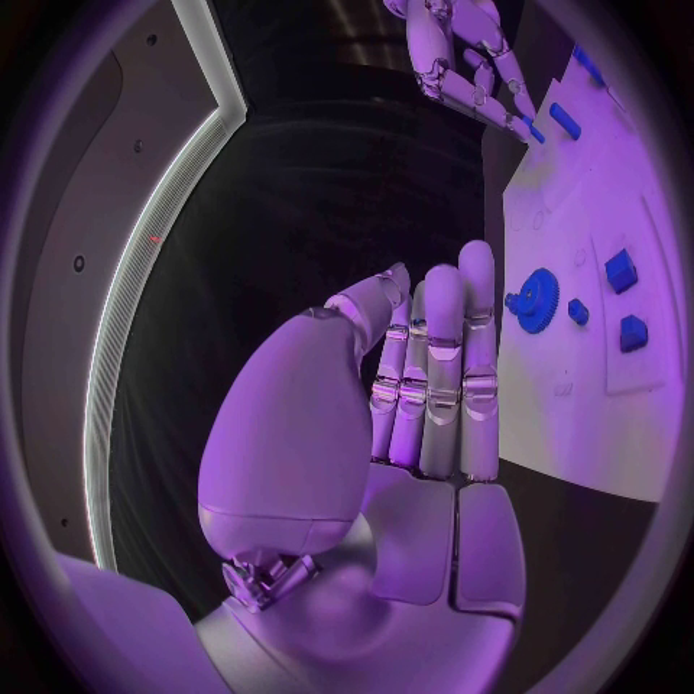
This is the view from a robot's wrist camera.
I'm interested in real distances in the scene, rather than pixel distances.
Input: How far would I have to move to get from the point at column 447, row 158 to the point at column 285, row 210 in a straight line? Round it.
Output: Best guess: 76 centimetres.
Input: How long would a straight line from the point at column 221, row 336 to the point at column 318, row 153 be? Round it.
Output: Roughly 76 centimetres.
Input: How far apart, point to point, are the point at column 211, row 346 and the point at column 352, row 168? Round it.
Output: They're about 80 centimetres apart.
Input: Estimate the camera's range to the point at column 285, row 210. Round it.
Output: I'd say 68 centimetres.
Input: the point at column 211, row 346 or the point at column 318, row 153 nearer to camera
Output: That's the point at column 211, row 346.
Input: camera to the point at column 187, row 339 distance pls
Round it.
Output: 63 centimetres or so.
